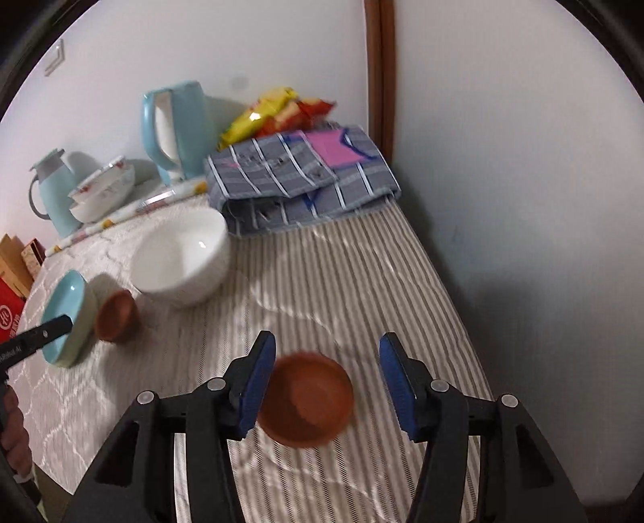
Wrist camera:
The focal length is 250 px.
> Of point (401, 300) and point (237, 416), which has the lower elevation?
Of point (401, 300) and point (237, 416), point (401, 300) is lower.
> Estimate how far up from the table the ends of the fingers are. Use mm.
The tool tip's height over the table is 84 mm.
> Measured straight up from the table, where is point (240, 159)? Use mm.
Relative to the table, the height of point (240, 159) is 57 mm.
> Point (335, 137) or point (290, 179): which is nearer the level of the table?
Of point (335, 137) and point (290, 179), point (290, 179) is lower.
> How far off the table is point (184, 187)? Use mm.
Point (184, 187) is 26 mm above the table.
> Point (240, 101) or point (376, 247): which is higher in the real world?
Of point (240, 101) and point (376, 247), point (240, 101) is higher.
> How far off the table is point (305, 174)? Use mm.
Measured up from the table, point (305, 174) is at 36 mm.
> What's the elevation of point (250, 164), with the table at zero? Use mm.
Measured up from the table, point (250, 164) is at 51 mm.
